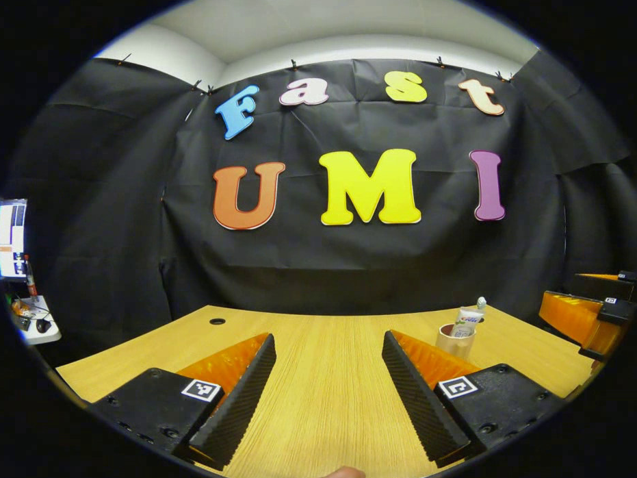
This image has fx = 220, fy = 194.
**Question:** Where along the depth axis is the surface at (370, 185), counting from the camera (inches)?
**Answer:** 23.7 in

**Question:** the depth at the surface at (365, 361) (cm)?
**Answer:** 37.2 cm

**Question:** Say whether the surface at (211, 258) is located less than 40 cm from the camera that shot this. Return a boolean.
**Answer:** False

